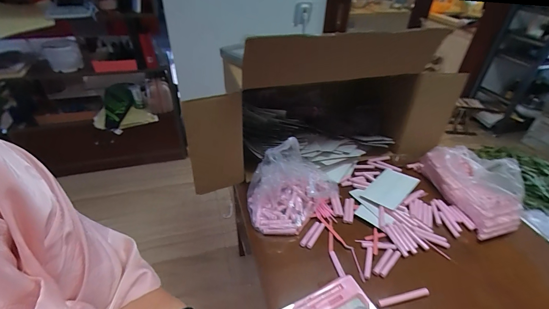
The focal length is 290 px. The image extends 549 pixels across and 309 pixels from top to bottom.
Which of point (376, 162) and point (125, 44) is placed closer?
point (376, 162)

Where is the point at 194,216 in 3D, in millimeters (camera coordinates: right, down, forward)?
(-536, 412, 1925)

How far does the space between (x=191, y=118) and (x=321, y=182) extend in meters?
0.42

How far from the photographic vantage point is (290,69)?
748mm

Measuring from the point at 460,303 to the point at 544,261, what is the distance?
0.31 m

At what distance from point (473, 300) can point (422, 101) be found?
0.58 metres

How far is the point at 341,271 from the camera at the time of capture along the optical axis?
69.9 centimetres

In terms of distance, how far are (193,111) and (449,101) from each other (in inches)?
30.93

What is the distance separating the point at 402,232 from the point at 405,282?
0.15m

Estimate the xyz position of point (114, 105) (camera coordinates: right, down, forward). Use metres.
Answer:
(-1.243, -0.379, 2.239)

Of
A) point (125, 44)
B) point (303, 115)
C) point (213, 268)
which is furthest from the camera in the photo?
point (125, 44)

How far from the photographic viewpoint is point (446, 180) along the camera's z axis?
915mm

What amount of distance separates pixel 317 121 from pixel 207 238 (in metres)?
1.13

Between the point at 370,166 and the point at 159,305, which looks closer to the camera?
the point at 159,305

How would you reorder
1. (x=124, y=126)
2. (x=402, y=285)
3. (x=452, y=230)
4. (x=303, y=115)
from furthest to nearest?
(x=124, y=126), (x=303, y=115), (x=452, y=230), (x=402, y=285)

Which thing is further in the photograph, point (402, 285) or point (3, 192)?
point (402, 285)

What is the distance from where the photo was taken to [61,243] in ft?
0.83

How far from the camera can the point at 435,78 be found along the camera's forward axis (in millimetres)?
907

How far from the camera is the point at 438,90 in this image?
0.90 metres

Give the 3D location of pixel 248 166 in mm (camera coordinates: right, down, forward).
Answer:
(-90, 41, 1014)

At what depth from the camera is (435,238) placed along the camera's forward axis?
783mm

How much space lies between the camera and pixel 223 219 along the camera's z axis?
1885 millimetres

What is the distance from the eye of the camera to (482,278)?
0.68 metres
